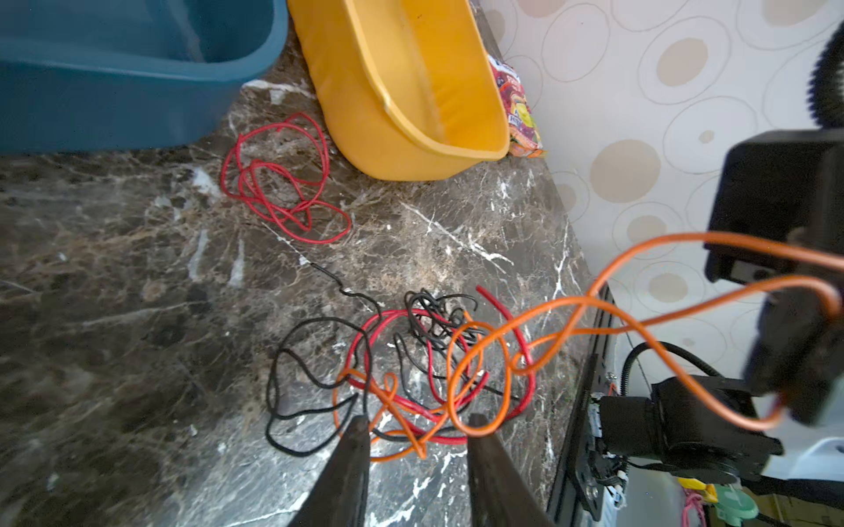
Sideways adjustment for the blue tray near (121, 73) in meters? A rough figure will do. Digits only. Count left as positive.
+0.08

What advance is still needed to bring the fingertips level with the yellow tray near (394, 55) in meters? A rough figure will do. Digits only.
0.27

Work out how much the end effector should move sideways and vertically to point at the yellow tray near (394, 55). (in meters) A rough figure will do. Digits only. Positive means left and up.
[+0.02, +0.13]

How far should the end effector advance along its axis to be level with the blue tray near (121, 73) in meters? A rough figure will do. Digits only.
0.03

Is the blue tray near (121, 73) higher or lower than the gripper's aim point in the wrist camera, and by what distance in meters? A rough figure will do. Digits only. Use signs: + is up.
+0.09

